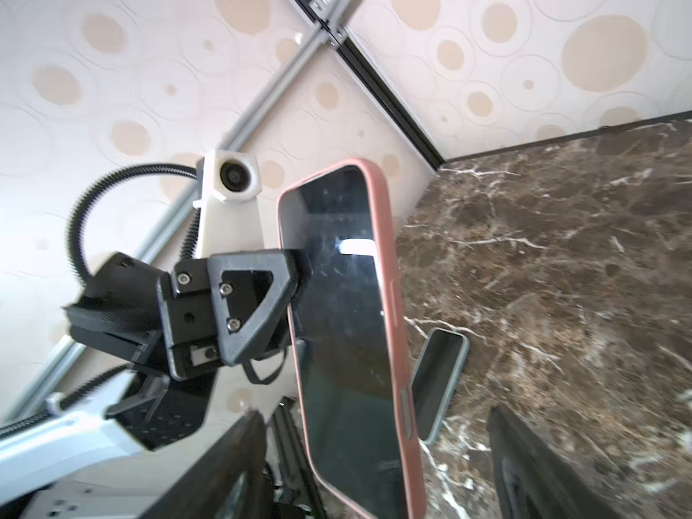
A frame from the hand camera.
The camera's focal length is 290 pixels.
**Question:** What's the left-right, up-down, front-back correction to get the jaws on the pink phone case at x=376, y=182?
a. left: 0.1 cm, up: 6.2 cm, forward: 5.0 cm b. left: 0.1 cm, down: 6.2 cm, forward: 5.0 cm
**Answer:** a

